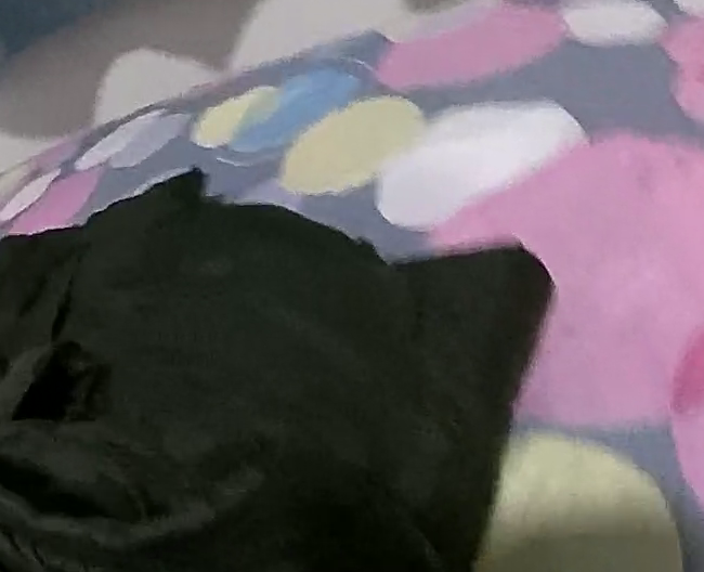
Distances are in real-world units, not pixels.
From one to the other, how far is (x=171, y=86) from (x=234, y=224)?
0.564 meters

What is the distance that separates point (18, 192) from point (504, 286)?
653mm

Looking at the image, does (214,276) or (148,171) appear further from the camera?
(148,171)

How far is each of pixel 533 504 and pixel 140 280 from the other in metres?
0.243

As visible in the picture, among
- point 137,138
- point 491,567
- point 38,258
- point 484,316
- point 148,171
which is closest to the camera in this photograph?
point 491,567

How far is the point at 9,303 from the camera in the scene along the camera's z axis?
0.410 m

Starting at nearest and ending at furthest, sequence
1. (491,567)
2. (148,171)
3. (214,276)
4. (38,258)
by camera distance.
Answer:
(491,567) → (214,276) → (38,258) → (148,171)

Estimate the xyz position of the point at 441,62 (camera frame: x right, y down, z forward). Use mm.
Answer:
(68, -167, 471)

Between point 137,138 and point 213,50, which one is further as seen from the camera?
point 213,50

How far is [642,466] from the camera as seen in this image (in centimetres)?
17.8

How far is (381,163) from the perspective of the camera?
39.1 centimetres

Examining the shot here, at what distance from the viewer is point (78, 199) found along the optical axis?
0.568 m

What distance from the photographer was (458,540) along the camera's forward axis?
167mm

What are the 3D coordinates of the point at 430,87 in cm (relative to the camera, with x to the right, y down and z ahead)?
(5.6, -13.8, 44.4)

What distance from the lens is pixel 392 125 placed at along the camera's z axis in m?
0.422

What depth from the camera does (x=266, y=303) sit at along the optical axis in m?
0.266

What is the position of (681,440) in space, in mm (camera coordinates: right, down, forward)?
(100, 40, 179)

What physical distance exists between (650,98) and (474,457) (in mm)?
266

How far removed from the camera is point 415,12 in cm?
70.7

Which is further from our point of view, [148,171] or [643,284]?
[148,171]

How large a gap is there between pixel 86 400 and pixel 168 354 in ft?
0.129

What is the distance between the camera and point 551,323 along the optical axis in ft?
0.790

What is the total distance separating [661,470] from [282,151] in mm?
351
